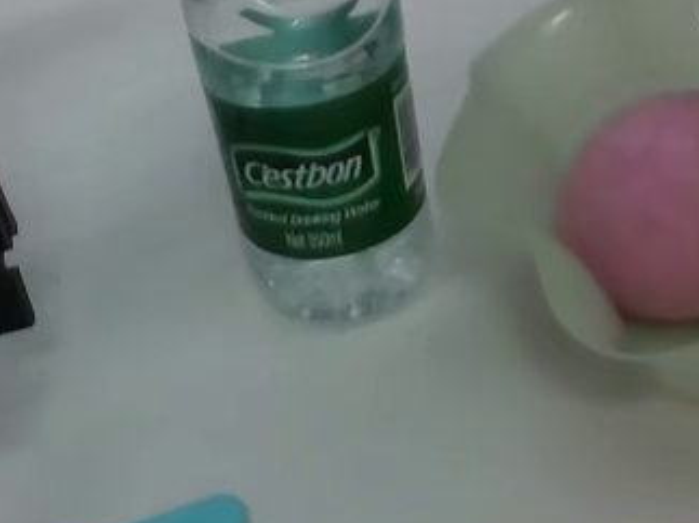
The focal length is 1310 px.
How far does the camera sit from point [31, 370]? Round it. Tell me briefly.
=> Maybe 41 cm.
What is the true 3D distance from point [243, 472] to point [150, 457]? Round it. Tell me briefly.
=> approx 3 cm
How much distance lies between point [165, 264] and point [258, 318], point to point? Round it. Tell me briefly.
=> approx 5 cm
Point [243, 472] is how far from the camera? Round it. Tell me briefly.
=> About 36 cm from the camera.
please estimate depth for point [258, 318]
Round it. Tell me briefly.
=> About 41 cm.
